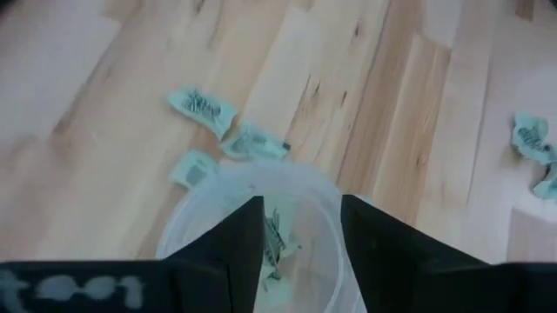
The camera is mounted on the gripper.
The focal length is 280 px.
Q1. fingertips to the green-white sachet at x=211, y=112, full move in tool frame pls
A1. 7.0 cm to the left; 1.1 cm up; 14.4 cm forward.

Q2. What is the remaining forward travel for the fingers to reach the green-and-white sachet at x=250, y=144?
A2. 13.1 cm.

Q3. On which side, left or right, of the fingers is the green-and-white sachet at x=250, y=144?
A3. Left.

